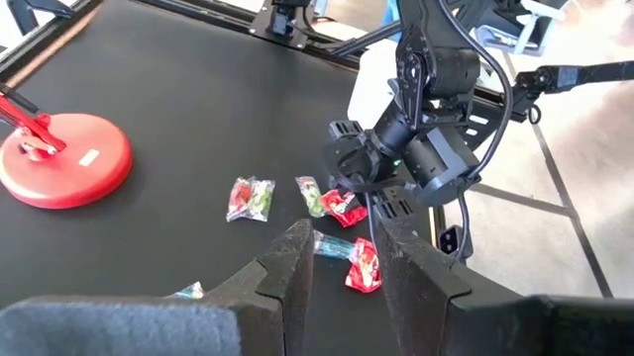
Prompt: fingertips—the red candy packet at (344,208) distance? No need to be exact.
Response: 15 inches

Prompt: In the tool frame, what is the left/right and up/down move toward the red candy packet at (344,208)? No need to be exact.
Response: 1 inch to the right, 6 inches down

